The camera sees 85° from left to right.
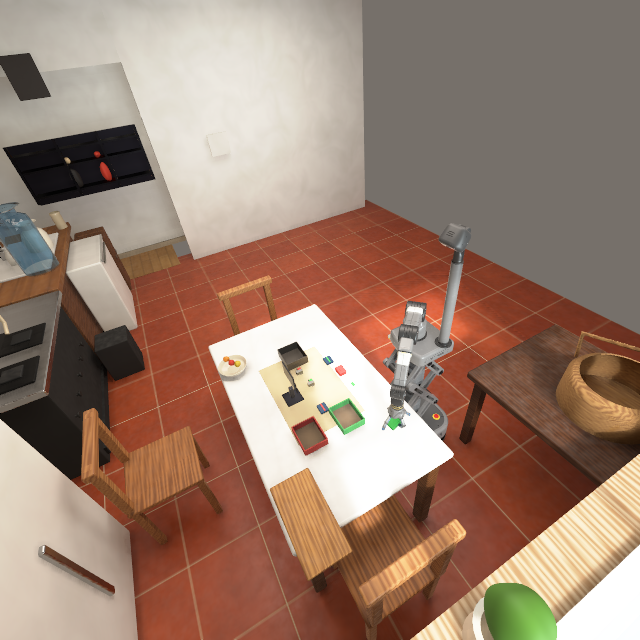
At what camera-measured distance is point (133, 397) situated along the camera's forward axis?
3134mm

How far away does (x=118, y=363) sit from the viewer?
322.6 centimetres

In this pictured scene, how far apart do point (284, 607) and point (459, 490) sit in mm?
1242

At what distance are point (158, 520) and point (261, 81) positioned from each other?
475.3 cm

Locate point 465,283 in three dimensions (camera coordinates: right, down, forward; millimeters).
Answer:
(1678, -421, 3991)

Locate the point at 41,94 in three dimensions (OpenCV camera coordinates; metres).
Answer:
(-2.757, -2.232, 3.425)

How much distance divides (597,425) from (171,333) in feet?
12.053

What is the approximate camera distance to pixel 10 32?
3.169 metres

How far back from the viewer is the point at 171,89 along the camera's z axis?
3.931 m

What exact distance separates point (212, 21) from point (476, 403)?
465.4 cm

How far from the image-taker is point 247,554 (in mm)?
2079

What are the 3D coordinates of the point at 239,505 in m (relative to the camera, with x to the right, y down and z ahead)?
(-0.537, 1.236, 2.306)

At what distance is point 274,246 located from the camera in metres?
5.181

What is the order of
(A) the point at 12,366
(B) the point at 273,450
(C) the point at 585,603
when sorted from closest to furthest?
(C) the point at 585,603, (B) the point at 273,450, (A) the point at 12,366

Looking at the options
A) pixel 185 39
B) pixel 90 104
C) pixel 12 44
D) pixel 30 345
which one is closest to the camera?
pixel 30 345

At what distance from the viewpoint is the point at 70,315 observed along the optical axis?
3.091 metres

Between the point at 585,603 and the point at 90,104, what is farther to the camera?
the point at 90,104

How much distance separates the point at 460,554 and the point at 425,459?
0.825 meters

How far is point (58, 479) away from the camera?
1.693 metres

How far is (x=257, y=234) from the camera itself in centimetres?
535.7

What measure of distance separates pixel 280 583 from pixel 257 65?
512.1cm

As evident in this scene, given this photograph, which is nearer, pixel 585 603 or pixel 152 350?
pixel 585 603
